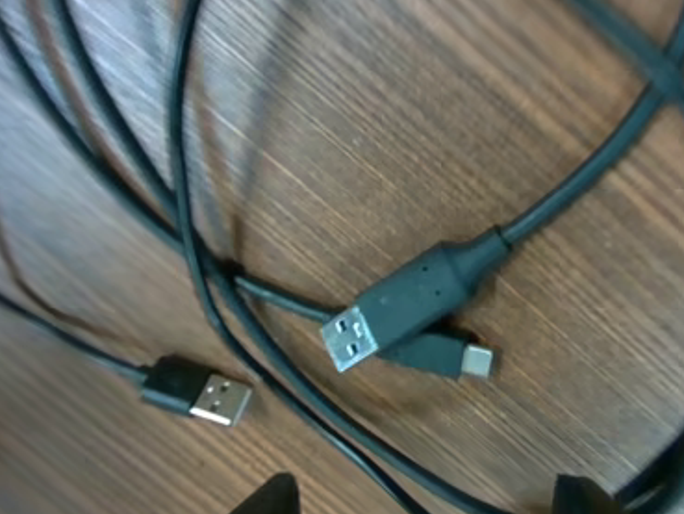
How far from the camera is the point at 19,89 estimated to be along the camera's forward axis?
0.165 metres

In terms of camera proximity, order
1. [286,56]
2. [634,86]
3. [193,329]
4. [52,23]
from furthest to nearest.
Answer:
[193,329]
[52,23]
[286,56]
[634,86]

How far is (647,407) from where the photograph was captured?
0.129m

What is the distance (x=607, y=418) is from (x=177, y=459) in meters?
0.141

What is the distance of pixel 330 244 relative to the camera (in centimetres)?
14.6

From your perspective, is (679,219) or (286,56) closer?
(679,219)

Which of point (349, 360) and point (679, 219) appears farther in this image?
point (349, 360)

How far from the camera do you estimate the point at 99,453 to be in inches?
8.81

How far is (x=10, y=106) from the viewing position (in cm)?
16.8

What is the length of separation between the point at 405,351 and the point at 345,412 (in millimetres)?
36

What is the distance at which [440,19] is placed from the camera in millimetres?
114

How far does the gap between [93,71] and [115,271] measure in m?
0.055

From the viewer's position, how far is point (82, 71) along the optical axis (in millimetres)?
154

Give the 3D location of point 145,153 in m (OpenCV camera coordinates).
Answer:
(-0.047, -0.025, 0.157)

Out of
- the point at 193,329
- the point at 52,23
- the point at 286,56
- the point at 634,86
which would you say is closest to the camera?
the point at 634,86

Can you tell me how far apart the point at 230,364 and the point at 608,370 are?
10.4cm

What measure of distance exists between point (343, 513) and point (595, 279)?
0.369ft

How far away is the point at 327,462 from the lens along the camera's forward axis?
0.180 metres

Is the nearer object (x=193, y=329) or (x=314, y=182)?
(x=314, y=182)

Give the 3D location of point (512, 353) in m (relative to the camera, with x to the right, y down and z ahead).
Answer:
(0.041, 0.023, 0.138)

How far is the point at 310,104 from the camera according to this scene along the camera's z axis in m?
0.133

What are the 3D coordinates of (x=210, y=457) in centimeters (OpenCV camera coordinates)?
(-4.2, 6.5, 20.0)

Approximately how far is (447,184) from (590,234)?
0.032m
